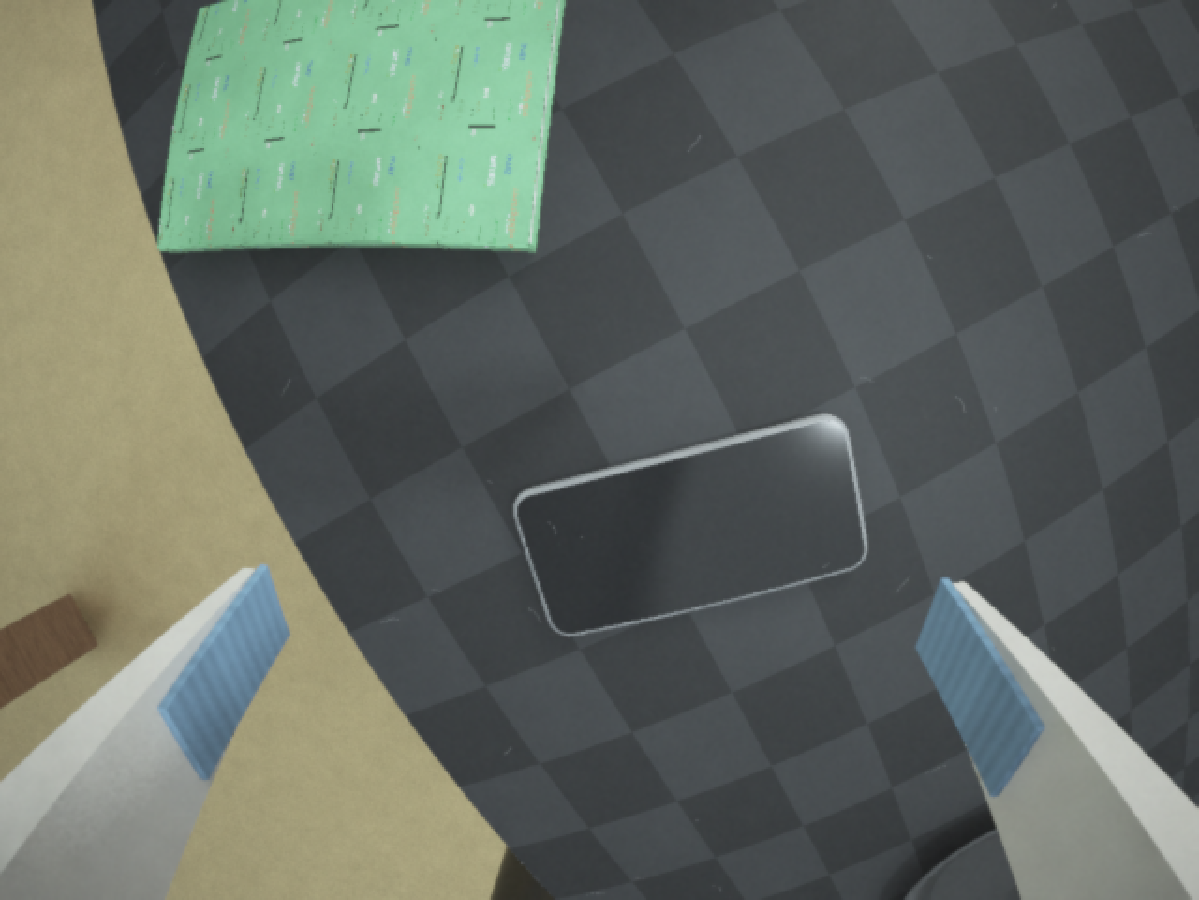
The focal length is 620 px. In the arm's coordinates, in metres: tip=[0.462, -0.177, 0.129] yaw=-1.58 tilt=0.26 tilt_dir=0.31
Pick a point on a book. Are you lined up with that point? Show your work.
Book: pixel (362, 124)
Where the gripper would land: (642, 425)
Offset right in the picture ~ -0.121 m
Offset up in the picture ~ 0.131 m
Picture right, in the arm's axes = (cos(yaw), sin(yaw)) = (cos(-1.58), sin(-1.58)) = (-0.009, -1.000)
Picture up, in the arm's axes = (-sin(yaw), cos(yaw)) = (1.000, -0.009)
Move = offset right * picture right + offset up * picture up = -0.121 * (-0.009, -1.000) + 0.131 * (1.000, -0.009) = (0.132, 0.120) m
New position = tip + move = (0.462, -0.177) + (0.132, 0.120) = (0.594, -0.057) m
Length of the move = sqrt(0.132**2 + 0.120**2) = 0.178 m
Lined up (within 0.02 m)? 0.178 >= 0.02, so no
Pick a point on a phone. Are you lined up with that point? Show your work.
Phone: pixel (694, 525)
Where the gripper would land: (642, 425)
Offset right in the picture ~ 0.022 m
Offset up in the picture ~ -0.040 m
Picture right, in the arm's axes = (cos(yaw), sin(yaw)) = (cos(-1.58), sin(-1.58)) = (-0.009, -1.000)
Picture up, in the arm's axes = (-sin(yaw), cos(yaw)) = (1.000, -0.009)
Move = offset right * picture right + offset up * picture up = 0.022 * (-0.009, -1.000) + (-0.040) * (1.000, -0.009) = (-0.040, -0.022) m
New position = tip + move = (0.462, -0.177) + (-0.040, -0.022) = (0.422, -0.199) m
Length of the move = sqrt((-0.040)**2 + (-0.022)**2) = 0.046 m
Lined up (within 0.02 m)? 0.046 >= 0.02, so no
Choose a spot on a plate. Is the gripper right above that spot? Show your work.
Plate: pixel (971, 874)
Where the gripper would land: (642, 425)
Offset right in the picture ~ 0.231 m
Offset up in the picture ~ -0.284 m
Picture right, in the arm's axes = (cos(yaw), sin(yaw)) = (cos(-1.58), sin(-1.58)) = (-0.009, -1.000)
Picture up, in the arm's axes = (-sin(yaw), cos(yaw)) = (1.000, -0.009)
Move = offset right * picture right + offset up * picture up = 0.231 * (-0.009, -1.000) + (-0.284) * (1.000, -0.009) = (-0.286, -0.228) m
New position = tip + move = (0.462, -0.177) + (-0.286, -0.228) = (0.176, -0.405) m
Length of the move = sqrt((-0.286)**2 + (-0.228)**2) = 0.366 m
Lined up (within 0.02 m)? 0.366 >= 0.02, so no
